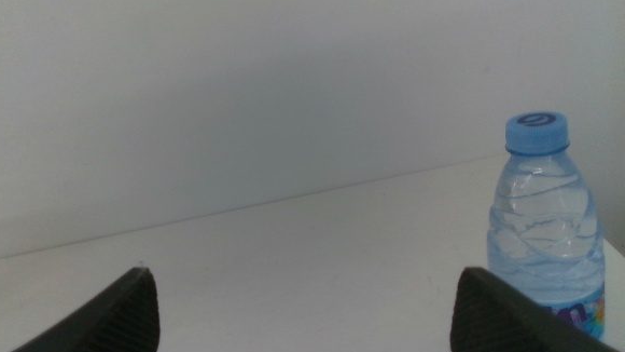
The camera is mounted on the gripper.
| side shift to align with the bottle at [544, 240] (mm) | right: 143 |
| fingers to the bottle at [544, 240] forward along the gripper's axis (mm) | 148 |
